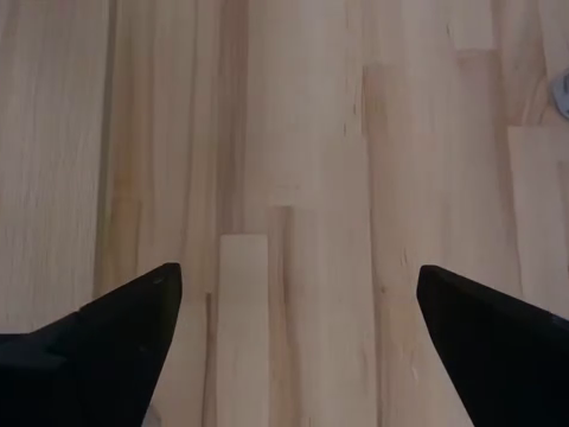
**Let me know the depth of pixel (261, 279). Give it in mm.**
335

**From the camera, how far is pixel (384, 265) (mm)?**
347

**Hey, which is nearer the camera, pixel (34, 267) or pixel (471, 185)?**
pixel (34, 267)

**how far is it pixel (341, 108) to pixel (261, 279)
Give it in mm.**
176

